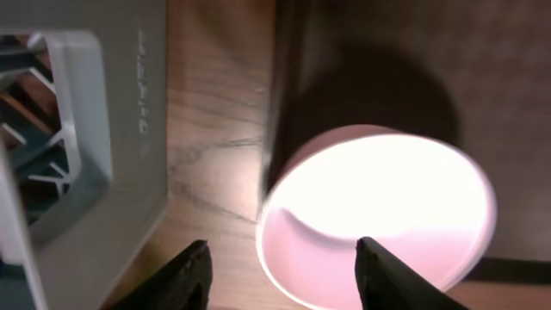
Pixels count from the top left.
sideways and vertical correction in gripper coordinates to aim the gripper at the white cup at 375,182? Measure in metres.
Right 0.064 m and down 0.022 m.
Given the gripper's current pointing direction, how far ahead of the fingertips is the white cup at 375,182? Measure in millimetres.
83 mm.
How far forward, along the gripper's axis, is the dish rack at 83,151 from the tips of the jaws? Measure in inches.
1.0 in.
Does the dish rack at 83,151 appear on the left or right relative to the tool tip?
Left.
